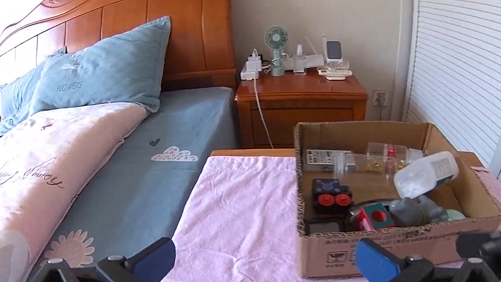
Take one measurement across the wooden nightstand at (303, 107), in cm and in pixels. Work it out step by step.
True size ≈ 47.7 cm
Endpoints: (237, 114), (367, 101)
Size in the image = √((367 - 237)² + (114 - 101)²) = 131 px
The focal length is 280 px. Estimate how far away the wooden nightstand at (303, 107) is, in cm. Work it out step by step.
Depth = focal length × true size / size in the image = 280 × 47.7 / 131 = 102.0 cm
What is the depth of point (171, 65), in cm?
107.9
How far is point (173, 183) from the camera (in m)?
0.607
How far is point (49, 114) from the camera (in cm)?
81.4
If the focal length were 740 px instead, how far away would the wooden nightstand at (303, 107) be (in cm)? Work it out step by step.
Depth = focal length × true size / size in the image = 740 × 47.7 / 131 = 269.5 cm
